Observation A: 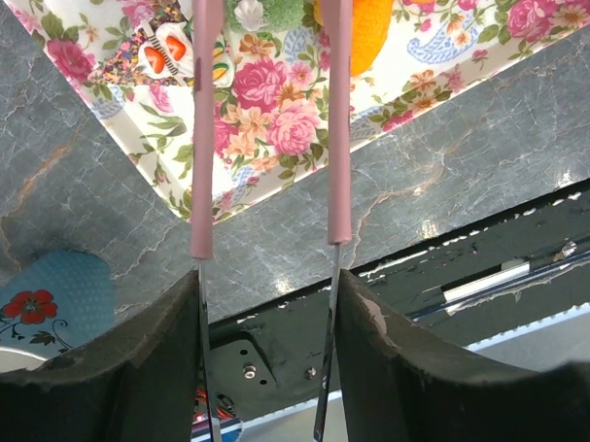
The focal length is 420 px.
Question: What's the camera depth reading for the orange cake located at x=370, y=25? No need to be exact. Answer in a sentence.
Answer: That's 212 mm.

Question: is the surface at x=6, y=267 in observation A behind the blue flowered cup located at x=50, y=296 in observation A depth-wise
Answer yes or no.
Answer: Yes

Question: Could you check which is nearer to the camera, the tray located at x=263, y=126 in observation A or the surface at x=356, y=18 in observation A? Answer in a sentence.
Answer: It's the surface at x=356, y=18 in observation A.

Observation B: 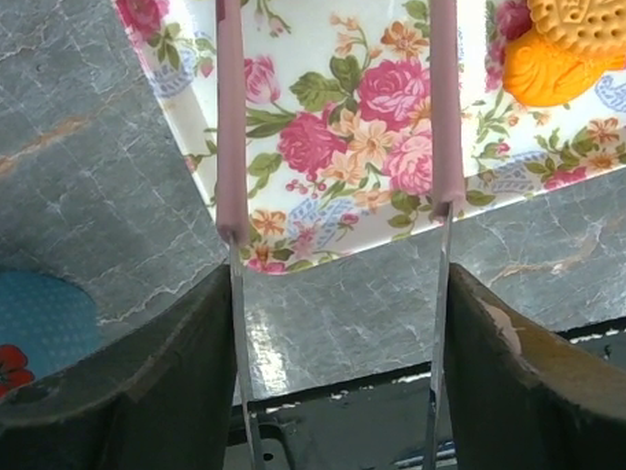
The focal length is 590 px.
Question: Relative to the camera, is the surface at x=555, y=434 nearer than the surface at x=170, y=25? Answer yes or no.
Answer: Yes

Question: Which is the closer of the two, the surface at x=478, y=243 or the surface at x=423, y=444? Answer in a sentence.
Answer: The surface at x=478, y=243 is the nearer one.

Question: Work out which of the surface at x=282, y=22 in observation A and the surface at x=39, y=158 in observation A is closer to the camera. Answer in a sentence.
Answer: It's the surface at x=282, y=22 in observation A.

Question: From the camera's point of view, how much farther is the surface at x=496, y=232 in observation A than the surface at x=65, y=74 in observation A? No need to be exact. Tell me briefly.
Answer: Around 110 mm deeper.

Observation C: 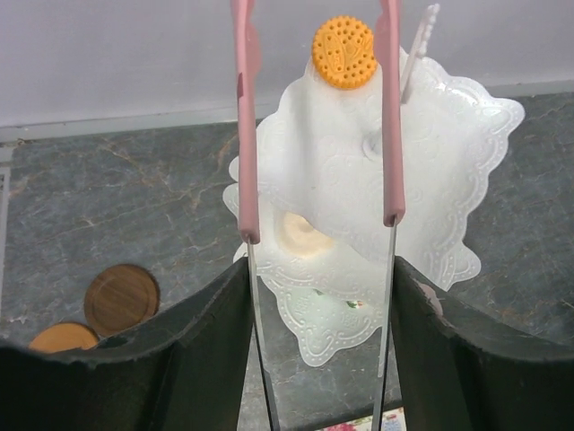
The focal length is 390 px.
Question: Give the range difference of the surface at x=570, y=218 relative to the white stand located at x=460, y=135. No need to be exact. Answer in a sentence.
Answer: The surface at x=570, y=218 is farther by 235 mm.

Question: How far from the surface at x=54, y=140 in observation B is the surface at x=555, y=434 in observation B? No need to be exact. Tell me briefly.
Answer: Just about 220 mm.

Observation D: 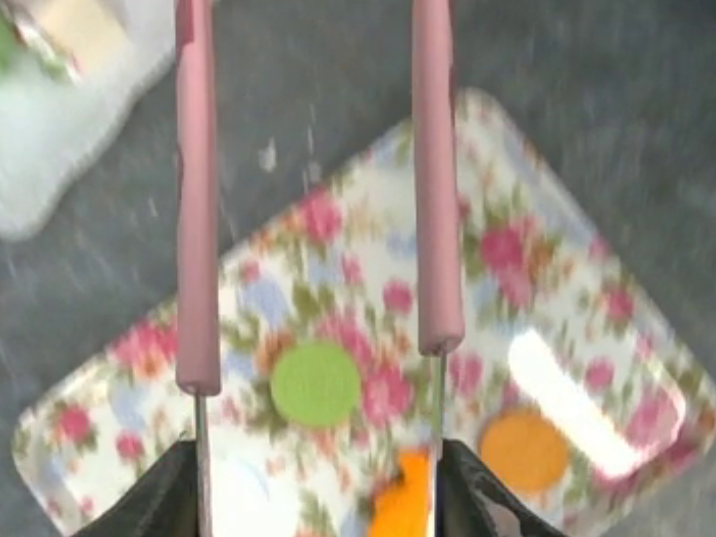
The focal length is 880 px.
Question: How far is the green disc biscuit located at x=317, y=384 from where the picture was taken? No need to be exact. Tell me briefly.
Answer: Roughly 436 mm.

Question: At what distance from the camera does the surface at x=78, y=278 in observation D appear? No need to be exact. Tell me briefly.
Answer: Depth: 449 mm.

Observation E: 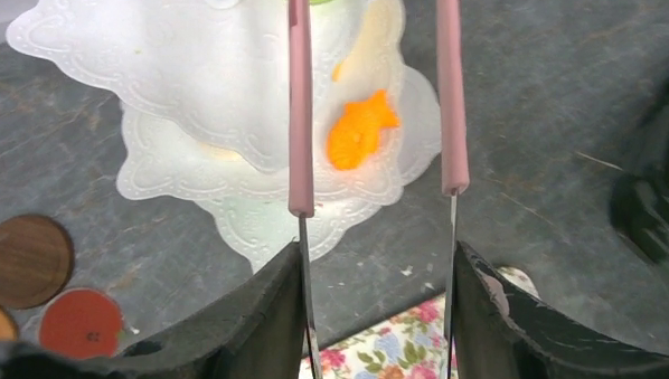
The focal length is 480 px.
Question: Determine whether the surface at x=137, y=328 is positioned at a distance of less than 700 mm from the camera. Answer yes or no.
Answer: Yes

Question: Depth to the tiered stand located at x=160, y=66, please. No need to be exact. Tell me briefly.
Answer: Around 238 mm.

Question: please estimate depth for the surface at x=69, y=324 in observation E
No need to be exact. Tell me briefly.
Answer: Estimated at 490 mm.

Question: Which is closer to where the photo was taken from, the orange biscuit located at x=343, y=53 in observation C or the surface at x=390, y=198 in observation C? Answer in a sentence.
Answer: The surface at x=390, y=198 in observation C is closer.

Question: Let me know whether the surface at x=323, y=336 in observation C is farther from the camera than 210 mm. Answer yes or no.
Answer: Yes

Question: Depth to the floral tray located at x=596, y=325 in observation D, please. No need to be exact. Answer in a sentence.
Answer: The camera is 442 mm from the floral tray located at x=596, y=325 in observation D.

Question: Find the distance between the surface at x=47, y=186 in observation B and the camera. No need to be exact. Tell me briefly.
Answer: Estimated at 245 mm.

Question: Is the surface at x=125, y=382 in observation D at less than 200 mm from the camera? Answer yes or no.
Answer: No

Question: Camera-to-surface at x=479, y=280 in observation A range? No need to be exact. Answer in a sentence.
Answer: The surface at x=479, y=280 in observation A sits about 341 mm away.

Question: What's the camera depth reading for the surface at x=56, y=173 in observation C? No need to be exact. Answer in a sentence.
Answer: Its depth is about 550 mm.

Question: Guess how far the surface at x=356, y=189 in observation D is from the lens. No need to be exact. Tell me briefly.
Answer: Around 449 mm.

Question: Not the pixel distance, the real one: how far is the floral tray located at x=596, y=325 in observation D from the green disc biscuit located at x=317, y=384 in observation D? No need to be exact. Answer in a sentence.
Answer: It comes to 142 mm.

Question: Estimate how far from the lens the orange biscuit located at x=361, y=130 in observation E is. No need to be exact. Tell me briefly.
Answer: Looks like 341 mm.

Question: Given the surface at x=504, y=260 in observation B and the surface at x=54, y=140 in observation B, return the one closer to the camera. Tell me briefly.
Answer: Closer: the surface at x=54, y=140 in observation B

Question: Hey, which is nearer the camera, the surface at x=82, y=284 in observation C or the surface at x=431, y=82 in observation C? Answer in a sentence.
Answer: The surface at x=431, y=82 in observation C is nearer.

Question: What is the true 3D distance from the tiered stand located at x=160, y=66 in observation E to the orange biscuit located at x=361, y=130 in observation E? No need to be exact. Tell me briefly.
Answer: Somewhere around 145 mm.

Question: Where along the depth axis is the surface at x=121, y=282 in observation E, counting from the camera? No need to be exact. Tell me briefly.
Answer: 492 mm.

